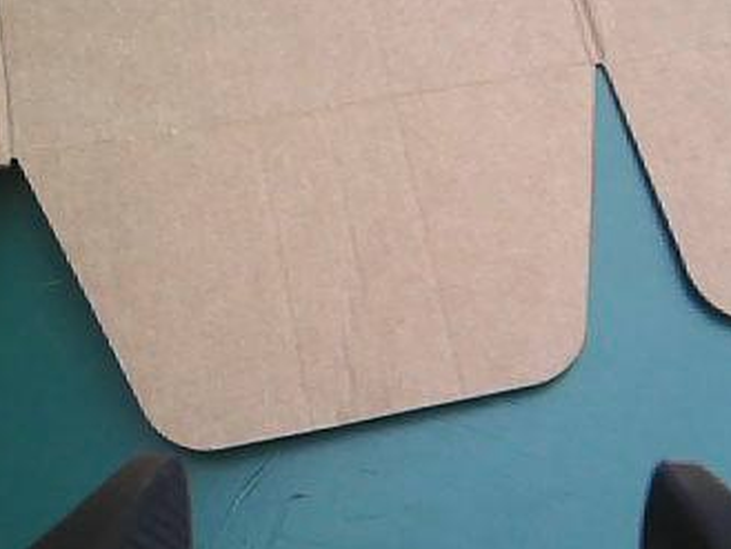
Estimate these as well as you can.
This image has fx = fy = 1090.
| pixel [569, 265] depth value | 32.3cm |
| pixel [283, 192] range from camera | 33.3cm |
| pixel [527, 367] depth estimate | 31.2cm |
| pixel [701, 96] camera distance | 34.3cm |
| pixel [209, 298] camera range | 31.9cm |
